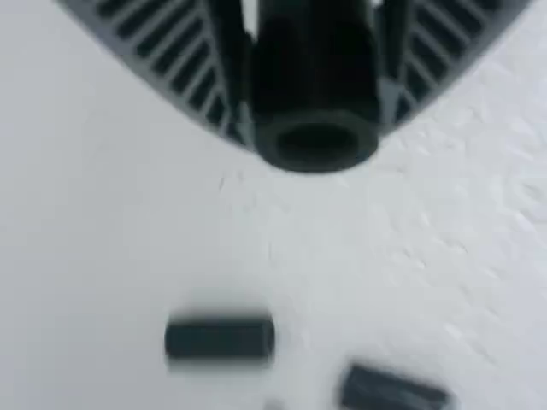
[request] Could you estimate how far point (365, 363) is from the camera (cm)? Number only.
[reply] 25.3
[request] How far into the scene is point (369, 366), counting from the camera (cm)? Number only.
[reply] 25.2
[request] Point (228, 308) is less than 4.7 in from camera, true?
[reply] no
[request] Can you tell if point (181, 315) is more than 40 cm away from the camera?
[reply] no
